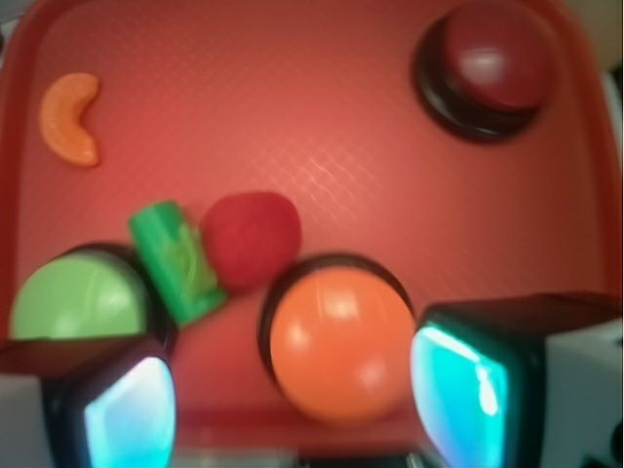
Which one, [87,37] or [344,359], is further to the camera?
[87,37]

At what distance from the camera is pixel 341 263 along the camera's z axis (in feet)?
0.56

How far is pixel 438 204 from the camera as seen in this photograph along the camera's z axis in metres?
0.20

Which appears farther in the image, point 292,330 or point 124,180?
point 124,180

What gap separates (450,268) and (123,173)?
0.21 meters

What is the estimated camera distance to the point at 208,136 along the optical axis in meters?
0.20

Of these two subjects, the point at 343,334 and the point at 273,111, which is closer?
the point at 343,334

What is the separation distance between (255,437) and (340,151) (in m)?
0.17

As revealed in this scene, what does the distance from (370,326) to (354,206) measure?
76mm

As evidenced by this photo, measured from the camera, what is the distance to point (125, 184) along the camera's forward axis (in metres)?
0.19

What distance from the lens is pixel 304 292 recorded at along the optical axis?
0.15 m

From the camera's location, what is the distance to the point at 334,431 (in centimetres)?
17.3

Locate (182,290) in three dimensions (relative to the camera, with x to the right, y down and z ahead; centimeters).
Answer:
(-5.6, 2.5, 15.8)

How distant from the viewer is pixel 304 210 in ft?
0.64

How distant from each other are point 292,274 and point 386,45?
16.5 cm

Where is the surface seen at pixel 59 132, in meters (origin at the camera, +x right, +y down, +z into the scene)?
(-0.142, -0.064, 0.182)

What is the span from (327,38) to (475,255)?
0.17 m

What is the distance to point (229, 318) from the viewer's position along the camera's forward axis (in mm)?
187

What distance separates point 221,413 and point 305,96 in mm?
198

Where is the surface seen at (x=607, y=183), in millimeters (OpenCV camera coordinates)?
(212, -37, 197)

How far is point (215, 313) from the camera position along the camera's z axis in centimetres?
18.7
